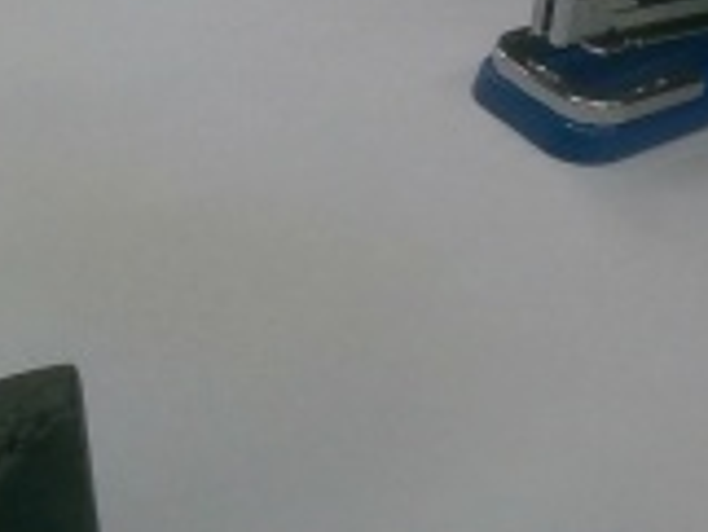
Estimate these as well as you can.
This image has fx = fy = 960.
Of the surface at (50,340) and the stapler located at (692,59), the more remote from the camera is the stapler located at (692,59).
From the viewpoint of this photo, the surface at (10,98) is 0.290 m away.
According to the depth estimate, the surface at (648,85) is 0.275 m from the camera.
